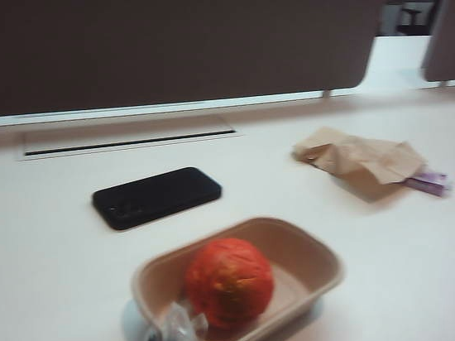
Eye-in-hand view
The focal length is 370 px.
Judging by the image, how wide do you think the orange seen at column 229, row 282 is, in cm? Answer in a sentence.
To fit around the orange seen at column 229, row 282, the fingers should spread 7.4 centimeters.
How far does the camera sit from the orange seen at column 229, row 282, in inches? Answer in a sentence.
The distance from the camera to the orange seen at column 229, row 282 is 11.5 inches.
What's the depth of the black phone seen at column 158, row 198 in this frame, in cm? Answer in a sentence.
The black phone seen at column 158, row 198 appears at a camera distance of 48.6 centimeters.
